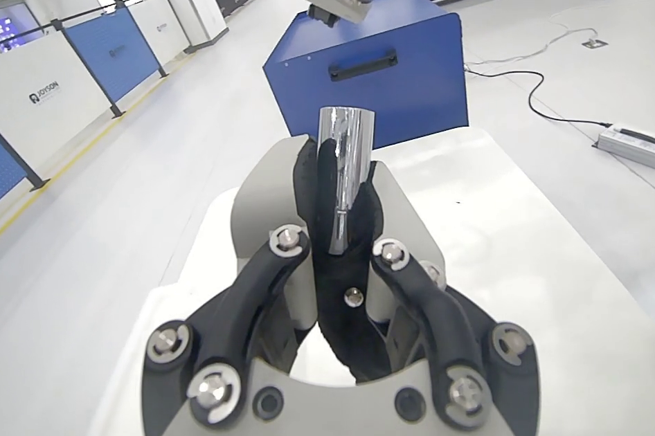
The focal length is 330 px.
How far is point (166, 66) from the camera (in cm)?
568.1
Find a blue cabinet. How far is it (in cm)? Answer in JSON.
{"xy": [368, 75], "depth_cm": 68.4}
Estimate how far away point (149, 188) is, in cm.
221.4
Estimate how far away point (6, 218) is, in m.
2.488
